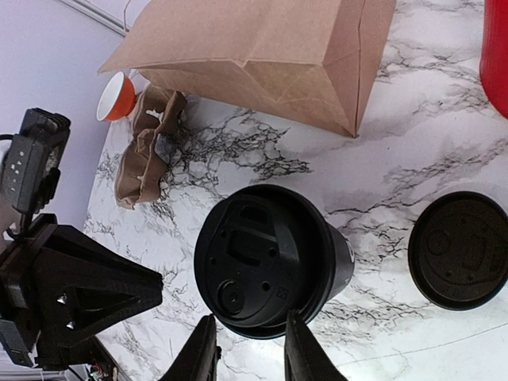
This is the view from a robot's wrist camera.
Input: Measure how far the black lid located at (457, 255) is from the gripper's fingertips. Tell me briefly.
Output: 6.1 in away.
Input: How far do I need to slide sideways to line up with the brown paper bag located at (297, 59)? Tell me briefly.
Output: It's 1.1 in right.
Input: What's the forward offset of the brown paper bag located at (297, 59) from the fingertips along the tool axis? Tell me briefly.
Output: Roughly 4.2 in ahead of the tips.
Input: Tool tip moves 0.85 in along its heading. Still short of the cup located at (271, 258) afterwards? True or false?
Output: true
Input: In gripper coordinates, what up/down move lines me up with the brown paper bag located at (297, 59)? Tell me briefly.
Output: You'd move 3.6 in up.
